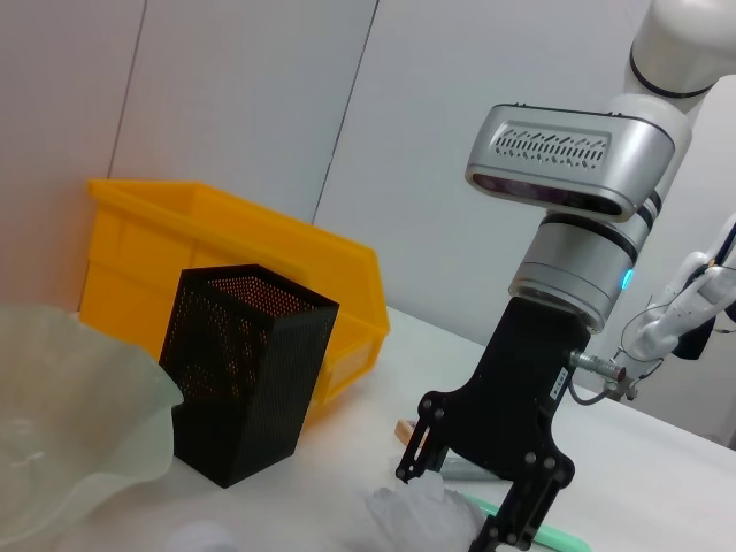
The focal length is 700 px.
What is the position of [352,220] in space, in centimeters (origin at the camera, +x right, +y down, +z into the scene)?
(-1.0, -7.9, 93.5)

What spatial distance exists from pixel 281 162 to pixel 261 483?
1.525 ft

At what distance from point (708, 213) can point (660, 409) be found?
0.668 m

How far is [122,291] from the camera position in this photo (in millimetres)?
527

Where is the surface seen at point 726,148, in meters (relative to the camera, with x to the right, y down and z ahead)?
(1.084, -0.387, 2.098)

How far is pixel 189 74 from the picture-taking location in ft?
1.982

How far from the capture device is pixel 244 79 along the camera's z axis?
0.683 meters

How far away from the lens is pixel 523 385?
0.360 m

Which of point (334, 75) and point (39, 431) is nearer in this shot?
point (39, 431)

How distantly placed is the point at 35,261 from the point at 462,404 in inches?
13.19

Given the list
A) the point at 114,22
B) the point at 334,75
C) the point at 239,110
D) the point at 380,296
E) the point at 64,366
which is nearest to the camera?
the point at 64,366

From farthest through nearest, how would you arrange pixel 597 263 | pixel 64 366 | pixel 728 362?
pixel 728 362 → pixel 64 366 → pixel 597 263

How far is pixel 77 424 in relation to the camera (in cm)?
40.6

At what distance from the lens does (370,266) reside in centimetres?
57.9

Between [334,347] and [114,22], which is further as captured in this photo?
[334,347]

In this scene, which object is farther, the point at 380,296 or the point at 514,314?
the point at 380,296

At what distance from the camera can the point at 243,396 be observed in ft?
1.308

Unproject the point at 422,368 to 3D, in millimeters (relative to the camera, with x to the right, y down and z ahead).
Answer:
(64, 92, 718)

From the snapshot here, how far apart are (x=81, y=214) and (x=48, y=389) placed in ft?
0.566

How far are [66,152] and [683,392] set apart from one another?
7.377ft

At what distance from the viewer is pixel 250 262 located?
47.8 centimetres

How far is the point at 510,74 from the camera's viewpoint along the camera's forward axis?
0.846m

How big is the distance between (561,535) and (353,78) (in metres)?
0.632
